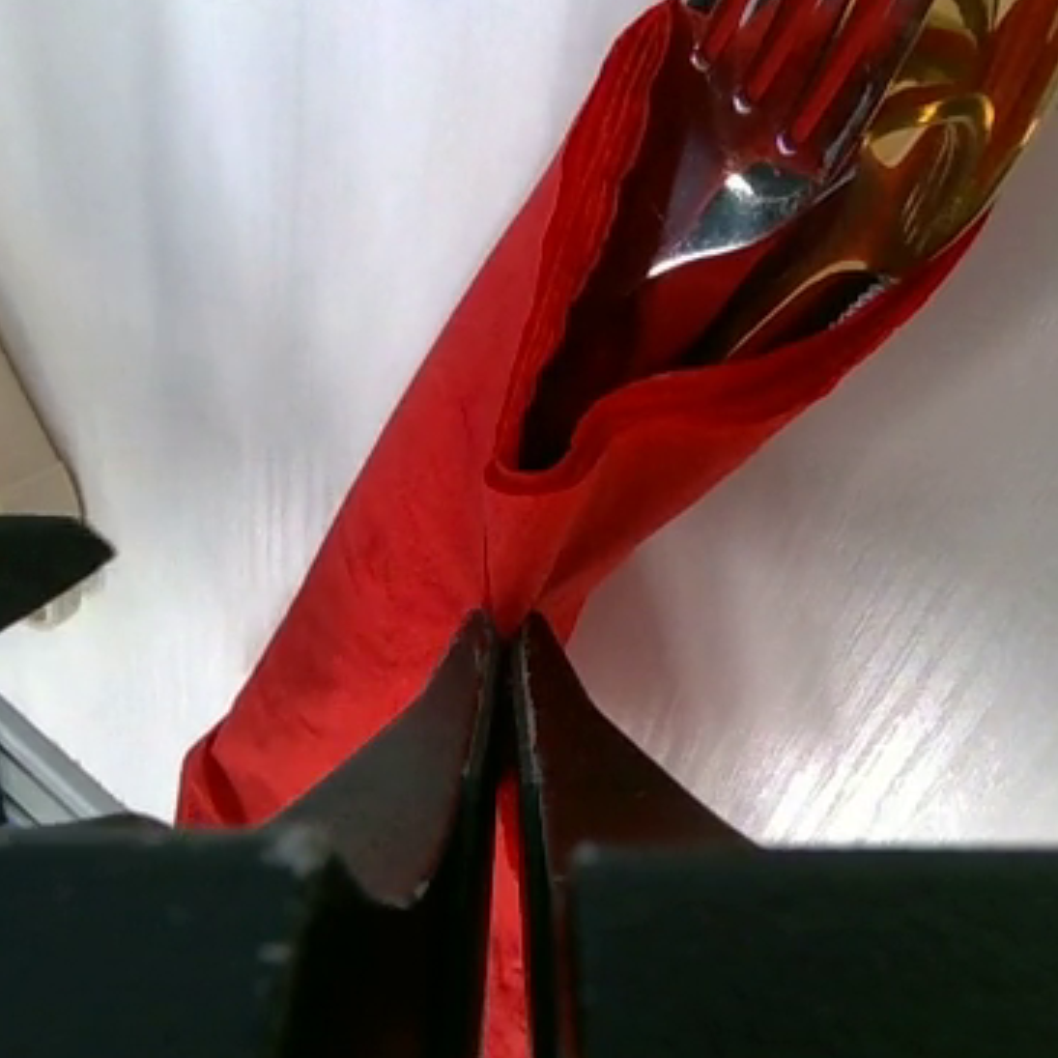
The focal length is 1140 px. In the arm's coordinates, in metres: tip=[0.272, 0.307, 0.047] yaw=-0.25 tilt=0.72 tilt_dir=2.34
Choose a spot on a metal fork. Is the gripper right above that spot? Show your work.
Metal fork: at (786, 59)
Going straight down, the gripper lands at: (629, 529)
Error right in the image ≈ 0.022 m
Error up in the image ≈ 0.071 m
Image right, in the arm's axes = (cos(yaw), sin(yaw)) = (cos(-0.25), sin(-0.25)) = (0.969, -0.247)
Image up, in the arm's axes = (-sin(yaw), cos(yaw)) = (0.247, 0.969)
Move = error right × image right + error up × image up = 0.022 × (0.969, -0.247) + 0.071 × (0.247, 0.969) = (0.039, 0.063) m
Goal = tip + move = (0.272, 0.307) + (0.039, 0.063) = (0.311, 0.370) m
Length of the move = √(0.039² + 0.063²) = 0.074 m
Lined up (within 0.02 m)? 0.074 ≥ 0.02, so no
